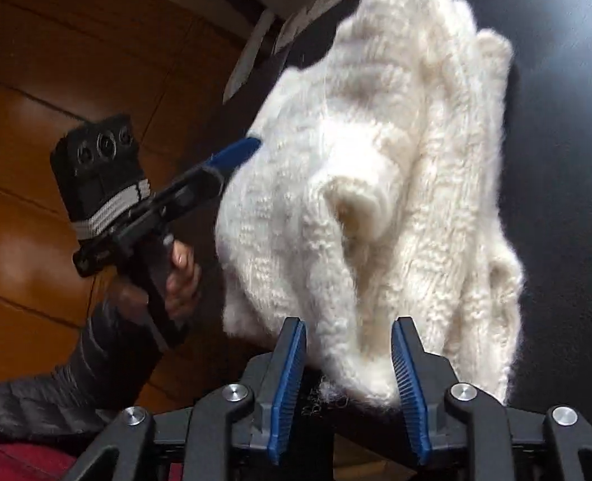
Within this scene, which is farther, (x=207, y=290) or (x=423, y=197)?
(x=207, y=290)

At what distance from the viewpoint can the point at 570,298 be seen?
4.99 inches

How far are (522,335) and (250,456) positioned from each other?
148 mm

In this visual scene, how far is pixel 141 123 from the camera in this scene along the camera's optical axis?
4.278ft

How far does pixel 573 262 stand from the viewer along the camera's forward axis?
0.428ft

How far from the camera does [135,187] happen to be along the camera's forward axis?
25.8 cm

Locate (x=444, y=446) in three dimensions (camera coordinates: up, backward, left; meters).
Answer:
(-0.043, -0.058, -0.029)

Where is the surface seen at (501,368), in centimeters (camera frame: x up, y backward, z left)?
(-6.5, -14.0, -9.9)

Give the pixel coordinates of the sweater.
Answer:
(383, 190)

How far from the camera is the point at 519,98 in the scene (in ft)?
0.592

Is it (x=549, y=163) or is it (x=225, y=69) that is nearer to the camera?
(x=549, y=163)

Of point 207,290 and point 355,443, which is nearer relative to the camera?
point 355,443

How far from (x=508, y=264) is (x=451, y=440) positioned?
12.6cm

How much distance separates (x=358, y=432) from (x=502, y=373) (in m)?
0.119

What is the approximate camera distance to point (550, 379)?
0.122 meters

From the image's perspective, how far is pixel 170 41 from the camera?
136.3 cm

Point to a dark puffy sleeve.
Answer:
(92, 358)

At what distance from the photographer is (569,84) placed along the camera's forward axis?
148 millimetres

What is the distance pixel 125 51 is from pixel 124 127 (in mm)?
1406
